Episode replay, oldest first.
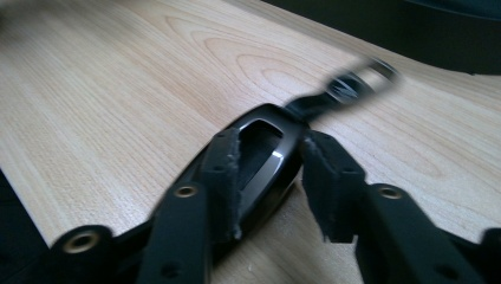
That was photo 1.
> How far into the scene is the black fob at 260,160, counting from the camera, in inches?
3.7
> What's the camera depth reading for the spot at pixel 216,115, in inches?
5.5
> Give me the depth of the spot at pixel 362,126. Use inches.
5.0
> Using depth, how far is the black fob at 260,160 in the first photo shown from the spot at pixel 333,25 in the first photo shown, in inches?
4.7
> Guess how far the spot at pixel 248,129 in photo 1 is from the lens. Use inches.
4.0
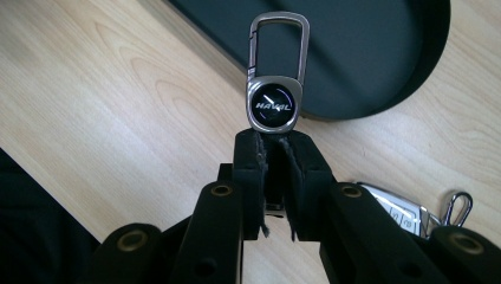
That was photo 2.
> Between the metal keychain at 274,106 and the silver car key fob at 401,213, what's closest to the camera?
metal keychain
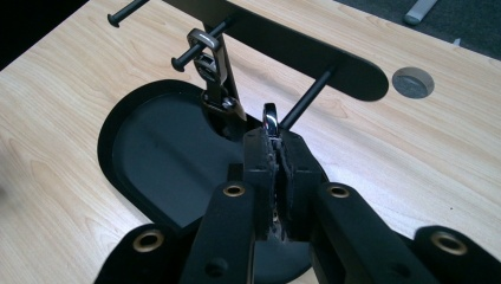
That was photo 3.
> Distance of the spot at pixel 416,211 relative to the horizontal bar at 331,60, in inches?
9.1
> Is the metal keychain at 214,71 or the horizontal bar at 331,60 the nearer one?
horizontal bar
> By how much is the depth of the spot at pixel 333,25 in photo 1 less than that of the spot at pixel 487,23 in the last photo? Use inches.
37.1
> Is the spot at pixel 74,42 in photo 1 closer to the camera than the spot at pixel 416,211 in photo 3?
yep
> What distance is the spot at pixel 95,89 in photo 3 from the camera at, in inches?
15.1
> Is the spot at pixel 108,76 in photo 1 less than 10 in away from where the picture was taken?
yep
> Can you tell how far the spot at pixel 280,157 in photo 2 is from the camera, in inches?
3.4
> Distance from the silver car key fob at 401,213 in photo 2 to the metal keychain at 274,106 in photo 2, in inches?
7.1
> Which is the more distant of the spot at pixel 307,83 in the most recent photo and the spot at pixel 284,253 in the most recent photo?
spot at pixel 307,83 in the most recent photo
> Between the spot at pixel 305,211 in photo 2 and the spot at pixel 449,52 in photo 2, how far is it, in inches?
9.1
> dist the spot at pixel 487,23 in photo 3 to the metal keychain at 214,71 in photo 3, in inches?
58.6
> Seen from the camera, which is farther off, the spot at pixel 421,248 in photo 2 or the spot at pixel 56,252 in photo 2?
spot at pixel 56,252 in photo 2
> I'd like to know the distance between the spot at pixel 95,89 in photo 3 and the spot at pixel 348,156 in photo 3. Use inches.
14.6
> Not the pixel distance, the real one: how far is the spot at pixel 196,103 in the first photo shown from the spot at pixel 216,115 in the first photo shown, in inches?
0.6
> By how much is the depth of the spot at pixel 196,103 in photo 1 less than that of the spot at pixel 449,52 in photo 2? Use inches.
2.8
